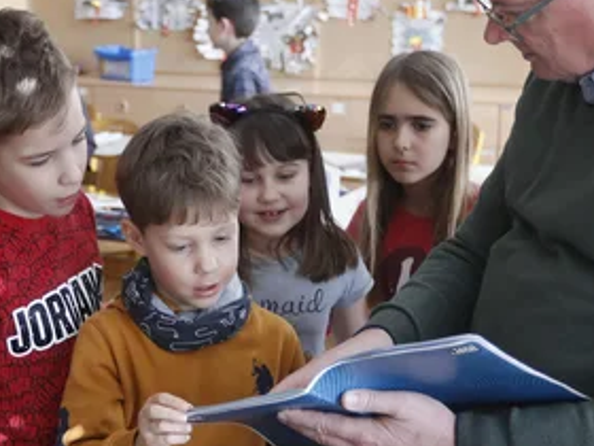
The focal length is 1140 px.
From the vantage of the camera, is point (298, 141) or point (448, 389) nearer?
point (448, 389)

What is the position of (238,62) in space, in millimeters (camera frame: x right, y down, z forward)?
(-250, -666, 4822)

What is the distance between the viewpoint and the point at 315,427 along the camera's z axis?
1.40m

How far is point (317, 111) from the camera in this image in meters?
2.22

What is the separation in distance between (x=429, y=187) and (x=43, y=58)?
1.06m

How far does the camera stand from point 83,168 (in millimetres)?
1784

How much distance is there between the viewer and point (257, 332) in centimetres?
168

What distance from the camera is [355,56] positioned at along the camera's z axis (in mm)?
6475

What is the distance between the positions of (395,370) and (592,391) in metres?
0.28

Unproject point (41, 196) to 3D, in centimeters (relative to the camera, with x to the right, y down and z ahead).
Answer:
(-38, -4, 168)

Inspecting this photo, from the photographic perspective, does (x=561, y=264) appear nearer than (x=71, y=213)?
Yes

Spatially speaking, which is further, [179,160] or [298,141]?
[298,141]

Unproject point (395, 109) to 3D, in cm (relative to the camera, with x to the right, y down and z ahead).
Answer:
(20, -23, 244)

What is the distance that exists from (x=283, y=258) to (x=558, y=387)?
2.89ft

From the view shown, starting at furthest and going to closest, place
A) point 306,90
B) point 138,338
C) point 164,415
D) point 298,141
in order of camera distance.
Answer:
point 306,90
point 298,141
point 138,338
point 164,415

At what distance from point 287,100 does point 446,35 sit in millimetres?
4150

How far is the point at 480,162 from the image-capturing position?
200 inches

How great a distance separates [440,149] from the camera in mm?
2449

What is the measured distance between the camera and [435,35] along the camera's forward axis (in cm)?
627

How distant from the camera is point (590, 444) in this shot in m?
1.35

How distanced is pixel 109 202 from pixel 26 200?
2.35 m

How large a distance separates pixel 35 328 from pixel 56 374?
0.27 ft

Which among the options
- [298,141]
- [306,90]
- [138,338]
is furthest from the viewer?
[306,90]
